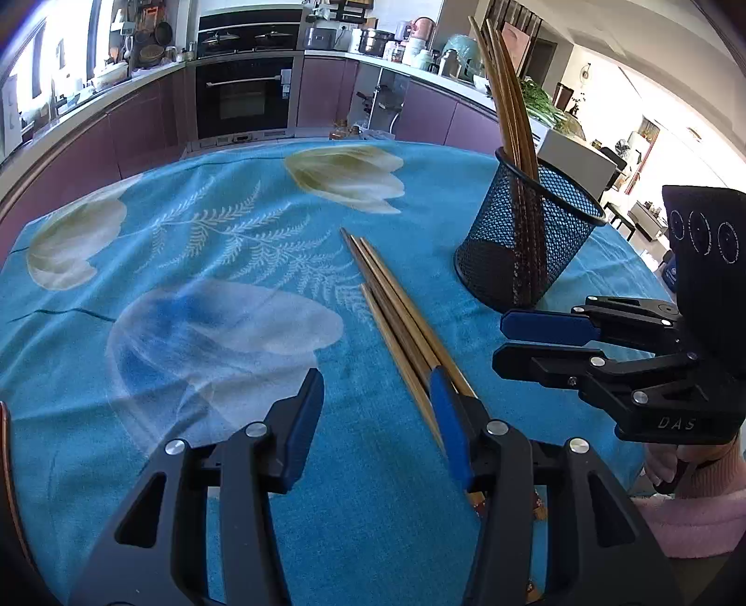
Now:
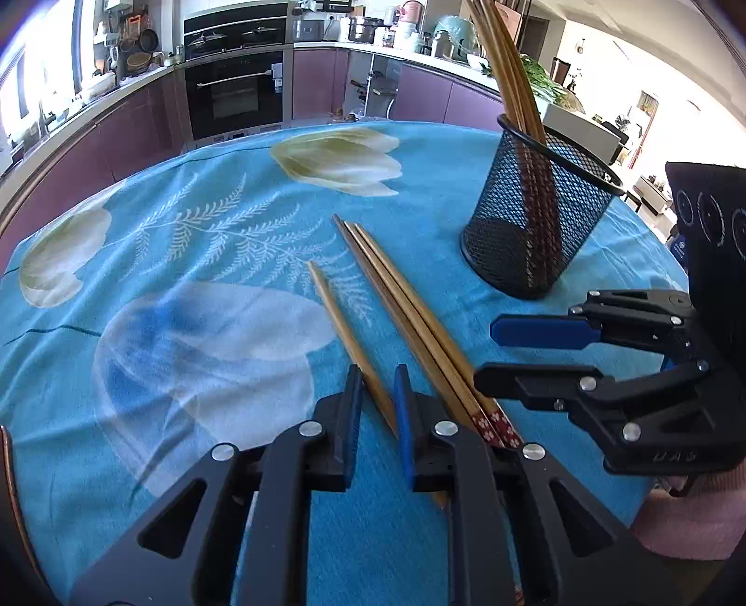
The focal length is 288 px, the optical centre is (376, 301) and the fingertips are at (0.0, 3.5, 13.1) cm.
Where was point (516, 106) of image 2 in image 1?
[514, 140]
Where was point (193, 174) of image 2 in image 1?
[209, 176]
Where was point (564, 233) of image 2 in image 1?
[550, 257]
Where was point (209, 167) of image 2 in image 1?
[225, 171]
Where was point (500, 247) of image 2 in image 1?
[489, 266]
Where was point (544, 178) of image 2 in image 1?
[533, 208]
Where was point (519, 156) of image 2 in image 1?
[512, 187]
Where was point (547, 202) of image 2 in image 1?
[534, 229]
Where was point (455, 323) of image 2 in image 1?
[446, 332]
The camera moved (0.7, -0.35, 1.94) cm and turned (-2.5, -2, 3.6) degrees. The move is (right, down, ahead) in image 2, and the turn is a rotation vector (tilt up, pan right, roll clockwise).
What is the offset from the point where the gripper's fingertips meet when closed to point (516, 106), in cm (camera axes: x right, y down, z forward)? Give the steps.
In image 1: (514, 140)
Lens distortion: too large to triangulate
Depth ≈ 12.2 cm
Right of the camera ≈ 8.1 cm
Down from the camera ≈ -11.2 cm
Offset = (right, down, depth) - fingertips = (8.1, -11.2, 12.2) - (0.0, 3.5, 13.1) = (8.1, -14.7, -0.9) cm
Between the fingers? no
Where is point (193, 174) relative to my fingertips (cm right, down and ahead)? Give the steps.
In image 1: (209, 176)
Lens distortion: too large to triangulate
Depth ≈ 19.6 cm
Right of the camera ≈ -16.0 cm
Down from the camera ≈ -11.1 cm
Offset = (right, down, depth) - fingertips = (-16.0, -11.1, 19.6) - (0.0, 3.5, 13.1) = (-16.0, -14.6, 6.5) cm
Between the fingers? no
